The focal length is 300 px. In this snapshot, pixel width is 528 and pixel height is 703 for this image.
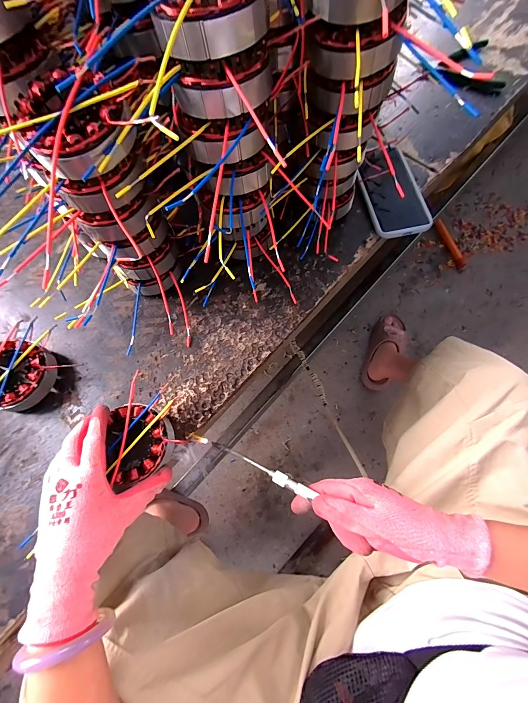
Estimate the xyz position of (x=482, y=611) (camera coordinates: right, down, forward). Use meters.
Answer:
(0.231, 0.276, 0.320)

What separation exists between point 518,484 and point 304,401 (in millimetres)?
561

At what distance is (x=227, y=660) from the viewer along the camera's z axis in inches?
12.29

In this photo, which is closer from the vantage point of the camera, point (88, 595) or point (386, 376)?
point (88, 595)

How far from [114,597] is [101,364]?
0.928ft

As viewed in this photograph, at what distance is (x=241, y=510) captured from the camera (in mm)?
846

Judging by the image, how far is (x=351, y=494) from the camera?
0.955ft

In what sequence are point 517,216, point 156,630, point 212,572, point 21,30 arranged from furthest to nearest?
point 517,216 → point 212,572 → point 156,630 → point 21,30

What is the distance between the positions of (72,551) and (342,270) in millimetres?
434

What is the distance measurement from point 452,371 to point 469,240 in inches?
29.12

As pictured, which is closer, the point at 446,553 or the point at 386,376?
the point at 446,553

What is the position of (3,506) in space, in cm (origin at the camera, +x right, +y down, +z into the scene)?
(-29.9, 17.7, 34.6)

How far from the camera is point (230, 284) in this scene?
1.435 ft

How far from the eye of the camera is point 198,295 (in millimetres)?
428

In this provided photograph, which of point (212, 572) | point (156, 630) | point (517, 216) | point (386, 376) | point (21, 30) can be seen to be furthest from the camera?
point (517, 216)

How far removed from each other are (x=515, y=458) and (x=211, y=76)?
567mm

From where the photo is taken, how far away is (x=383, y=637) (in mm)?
325

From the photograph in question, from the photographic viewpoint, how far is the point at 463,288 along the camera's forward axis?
3.289 ft

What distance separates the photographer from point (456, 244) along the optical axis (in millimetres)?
1040

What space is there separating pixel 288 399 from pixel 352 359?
0.785 feet

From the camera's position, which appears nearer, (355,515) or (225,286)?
(355,515)

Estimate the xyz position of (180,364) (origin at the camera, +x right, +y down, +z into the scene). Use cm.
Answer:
(-11.0, 1.7, 40.0)

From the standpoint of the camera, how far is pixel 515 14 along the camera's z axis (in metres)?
0.607
